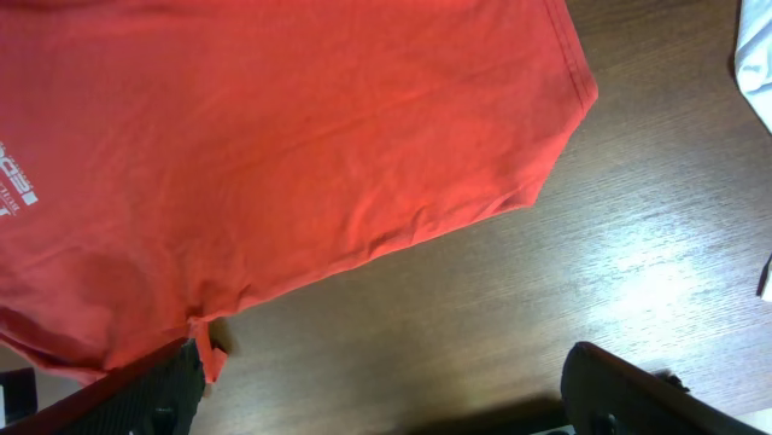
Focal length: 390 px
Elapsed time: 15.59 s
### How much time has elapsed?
15.59 s

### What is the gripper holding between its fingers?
Nothing

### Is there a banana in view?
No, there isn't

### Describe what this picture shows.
A large piece of red fabric with white printing lies on a brown wood-look surface, with dark gripper fingers at the bottom and part of a white item at the upper right.

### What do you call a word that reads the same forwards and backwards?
A palindrome

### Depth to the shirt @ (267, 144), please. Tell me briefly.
Its depth is about 35.4 cm.

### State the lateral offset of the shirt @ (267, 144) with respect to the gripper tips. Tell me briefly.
10.6 cm left.

